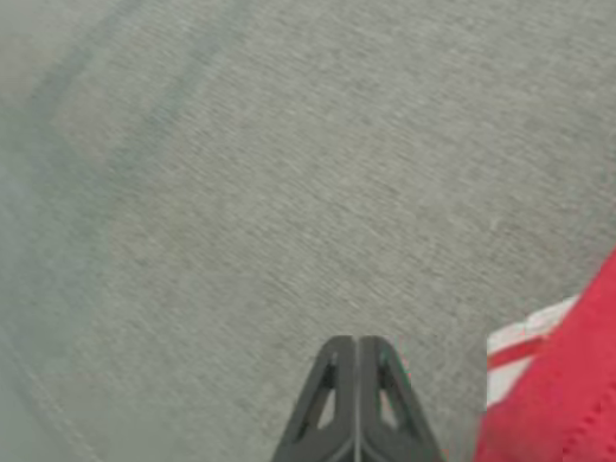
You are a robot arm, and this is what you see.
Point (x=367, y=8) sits 194 mm from the camera.
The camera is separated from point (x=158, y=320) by 175 mm.
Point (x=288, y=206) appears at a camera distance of 172 mm.
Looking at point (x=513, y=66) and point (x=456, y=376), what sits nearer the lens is point (x=456, y=376).
